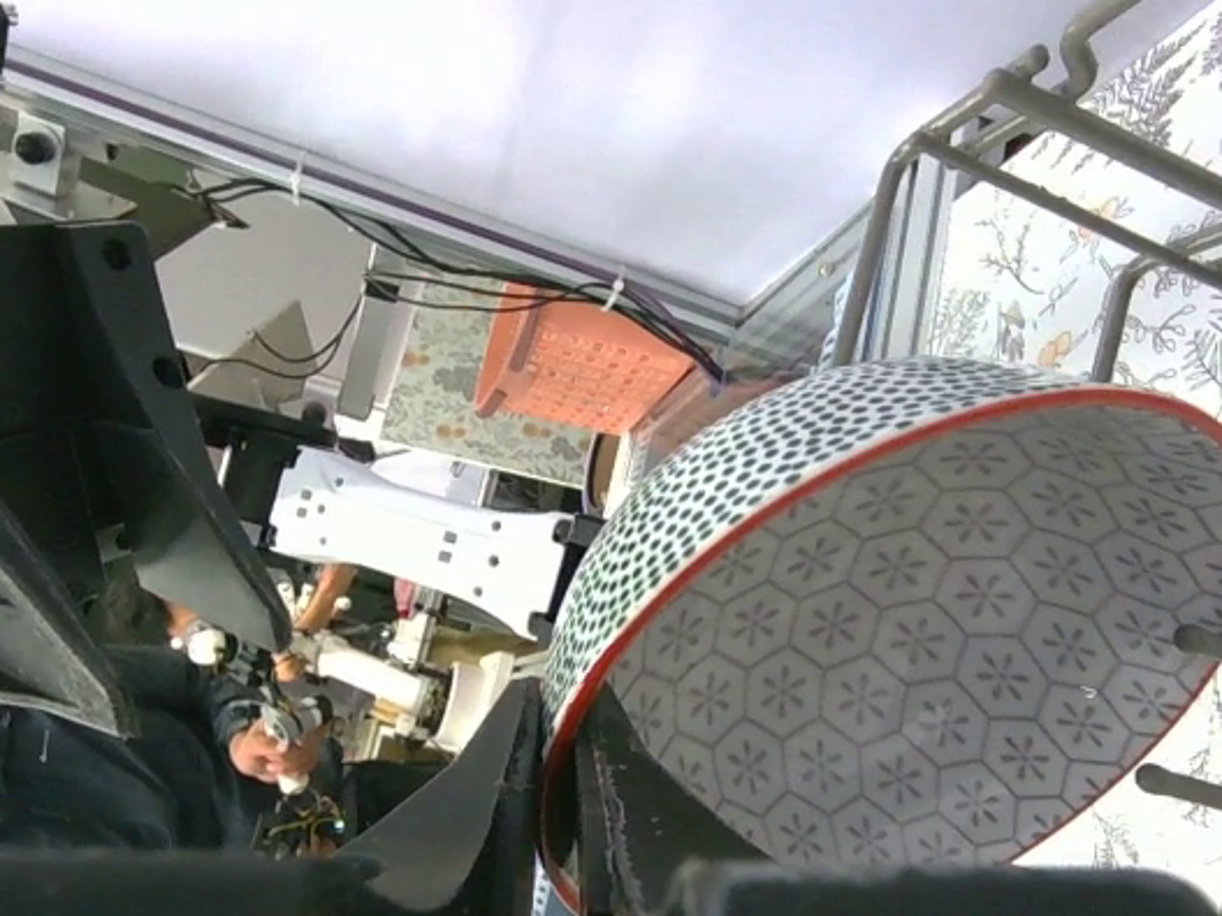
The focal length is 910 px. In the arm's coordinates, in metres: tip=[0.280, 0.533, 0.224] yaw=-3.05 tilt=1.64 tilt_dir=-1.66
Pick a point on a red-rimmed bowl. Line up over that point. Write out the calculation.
Red-rimmed bowl: at (884, 611)
Spot straight below the gripper: (955, 785)
Gap right in the image ≈ 0.020 m, ignoring height (the point only appears left of the landing spot because of the viewpoint)
Gap up in the image ≈ 0.018 m
Image right, in the arm's axes = (cos(yaw), sin(yaw)) = (cos(-3.05), sin(-3.05)) = (-0.996, -0.091)
Image up, in the arm's axes = (-sin(yaw), cos(yaw)) = (0.091, -0.996)
Move = gap right × image right + gap up × image up = 0.020 × (-0.996, -0.091) + 0.018 × (0.091, -0.996) = (-0.018, -0.020) m
Target = tip + move = (0.280, 0.533) + (-0.018, -0.020) = (0.262, 0.513) m
Distance to move = √((-0.018)² + (-0.020)²) = 0.027 m
Lined up already (within 0.02 m)? 0.027 ≥ 0.02, so no
